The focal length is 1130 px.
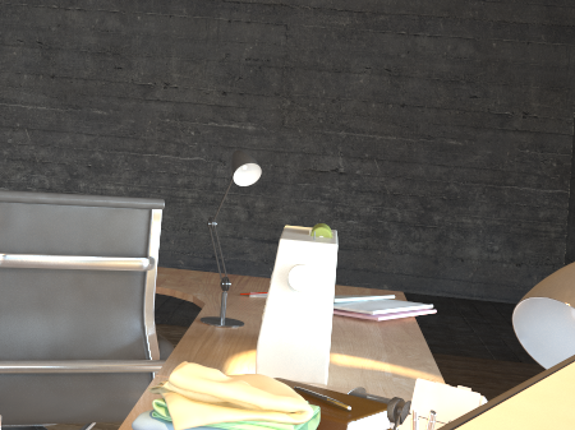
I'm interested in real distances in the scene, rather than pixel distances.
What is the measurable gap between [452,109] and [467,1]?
2.97 ft

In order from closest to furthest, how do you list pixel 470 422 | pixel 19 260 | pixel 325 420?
pixel 470 422
pixel 325 420
pixel 19 260

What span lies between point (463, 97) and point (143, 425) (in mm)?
8136

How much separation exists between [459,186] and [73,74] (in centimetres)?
339

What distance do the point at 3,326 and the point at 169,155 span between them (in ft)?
23.2

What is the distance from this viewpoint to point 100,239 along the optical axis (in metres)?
2.65

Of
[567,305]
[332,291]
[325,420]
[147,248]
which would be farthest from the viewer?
[147,248]

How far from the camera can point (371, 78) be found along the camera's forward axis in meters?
9.48

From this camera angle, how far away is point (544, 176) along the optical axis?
9.49 m

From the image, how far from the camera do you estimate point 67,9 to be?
375 inches

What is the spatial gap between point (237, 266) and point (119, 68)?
1.96 metres

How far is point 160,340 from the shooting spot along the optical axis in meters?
2.76

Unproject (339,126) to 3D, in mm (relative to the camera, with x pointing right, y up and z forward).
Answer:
(434, 742, 9516)

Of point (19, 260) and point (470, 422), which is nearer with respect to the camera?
point (470, 422)

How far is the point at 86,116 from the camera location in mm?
9591

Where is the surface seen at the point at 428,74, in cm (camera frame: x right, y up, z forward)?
(118, 117, 946)

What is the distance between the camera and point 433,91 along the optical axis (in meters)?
9.47

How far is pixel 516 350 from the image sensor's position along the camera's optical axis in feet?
24.5

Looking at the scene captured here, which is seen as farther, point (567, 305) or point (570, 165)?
point (570, 165)

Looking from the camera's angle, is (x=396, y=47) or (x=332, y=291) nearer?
(x=332, y=291)

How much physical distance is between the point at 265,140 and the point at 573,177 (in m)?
2.51

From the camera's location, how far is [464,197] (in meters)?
9.53

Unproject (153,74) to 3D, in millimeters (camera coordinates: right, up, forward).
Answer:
(-1138, 1194, 9538)
